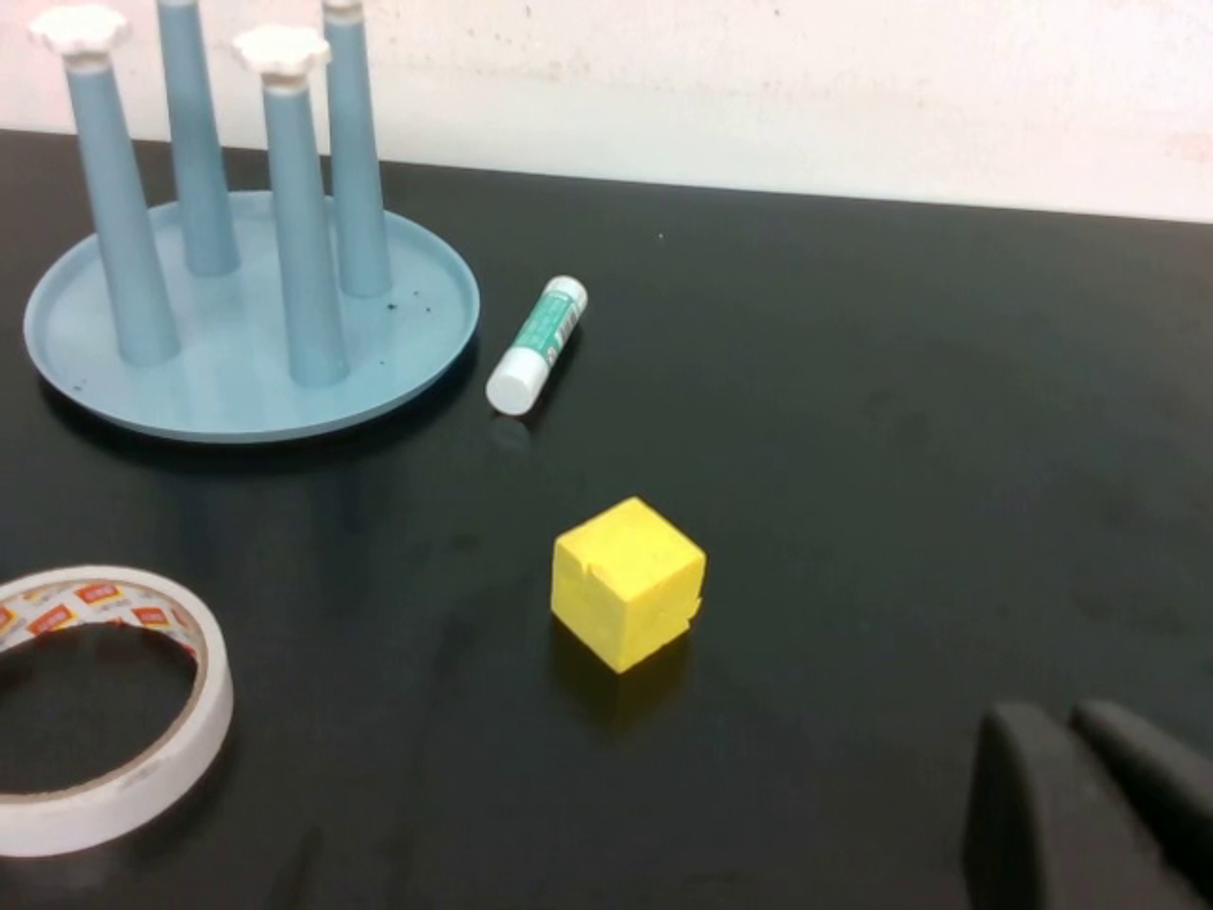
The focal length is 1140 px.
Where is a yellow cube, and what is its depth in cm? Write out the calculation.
Position in the image: (630, 569)
Opposite edges: (575, 529), (680, 634)
Apparent size = √((680 − 575)² + (634 − 529)²) = 148 px
Real size ≈ 5.6 cm
Distance = focal length × real size ÷ apparent size = 1140 × 5.6 ÷ 148 = 43.1 cm
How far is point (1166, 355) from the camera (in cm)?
59.2
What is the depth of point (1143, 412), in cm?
55.3
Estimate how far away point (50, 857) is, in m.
0.337
